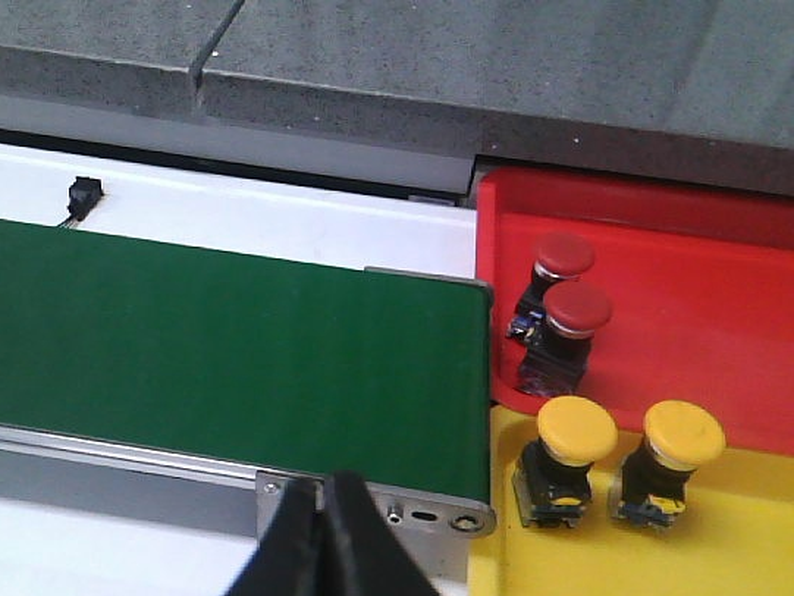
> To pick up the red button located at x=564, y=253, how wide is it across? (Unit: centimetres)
3.4 centimetres
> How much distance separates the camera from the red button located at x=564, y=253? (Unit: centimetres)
44.4 centimetres
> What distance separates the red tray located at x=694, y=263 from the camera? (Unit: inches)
22.1 inches
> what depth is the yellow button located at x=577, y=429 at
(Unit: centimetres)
35.4 centimetres
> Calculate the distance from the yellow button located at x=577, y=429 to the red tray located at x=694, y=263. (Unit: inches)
11.1 inches
